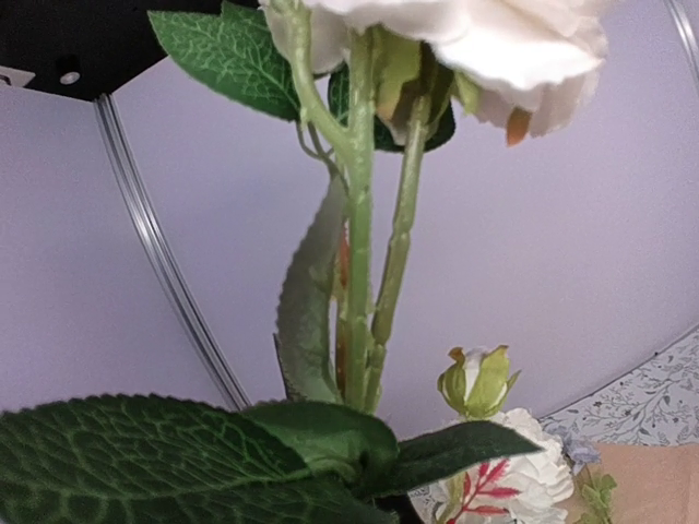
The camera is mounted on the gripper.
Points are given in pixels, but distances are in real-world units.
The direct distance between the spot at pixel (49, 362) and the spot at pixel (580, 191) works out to 841 millimetres.
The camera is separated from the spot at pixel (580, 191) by 589 millimetres.
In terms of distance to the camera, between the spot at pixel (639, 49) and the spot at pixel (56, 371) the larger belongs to the spot at pixel (639, 49).
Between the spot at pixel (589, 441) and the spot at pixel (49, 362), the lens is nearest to the spot at pixel (49, 362).
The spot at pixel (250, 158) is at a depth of 579 millimetres.
